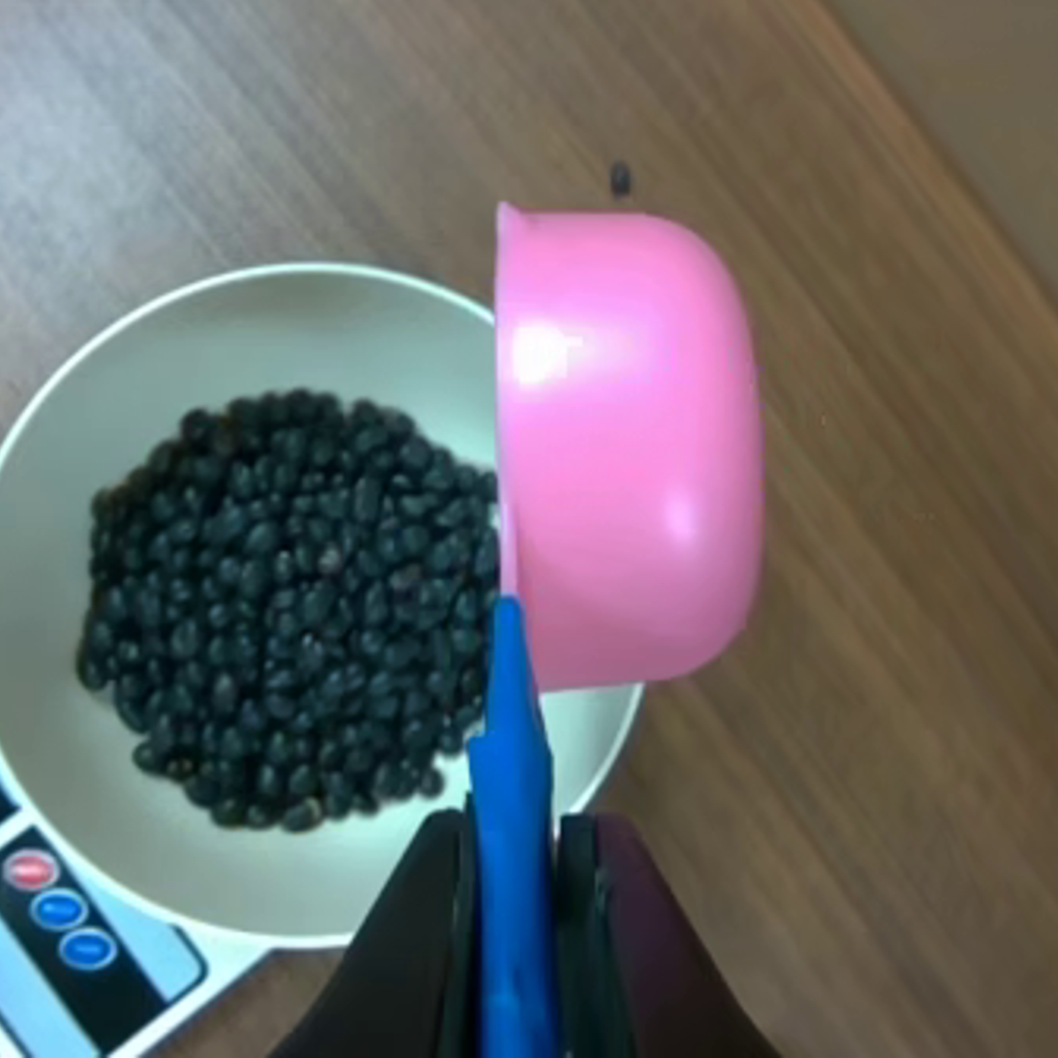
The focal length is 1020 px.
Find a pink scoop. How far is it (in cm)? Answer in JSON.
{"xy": [625, 354], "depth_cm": 12.6}
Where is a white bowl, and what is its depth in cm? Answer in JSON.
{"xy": [338, 329], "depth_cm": 28.9}
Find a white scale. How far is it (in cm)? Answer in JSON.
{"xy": [73, 974], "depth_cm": 29.8}
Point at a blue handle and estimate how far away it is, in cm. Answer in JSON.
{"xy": [505, 754], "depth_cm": 8.4}
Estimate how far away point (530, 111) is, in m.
0.402
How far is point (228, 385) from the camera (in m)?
0.299
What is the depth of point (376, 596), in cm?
29.2
